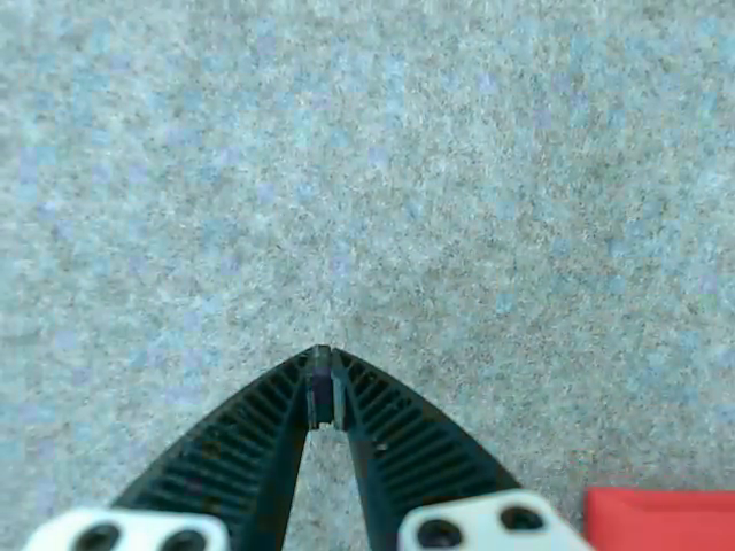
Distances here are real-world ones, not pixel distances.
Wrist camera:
measured distance point (317, 475) to point (596, 84) - 5.7 inches
distance camera to point (317, 475) - 6.0 inches
distance between point (473, 71) and point (461, 254) - 2.1 inches
point (596, 84) depth value - 6.4 inches
point (473, 71) camera depth - 6.2 inches
estimated depth of point (696, 450) - 6.6 inches
point (461, 254) depth - 6.2 inches
lens-to-point (191, 198) distance - 5.8 inches
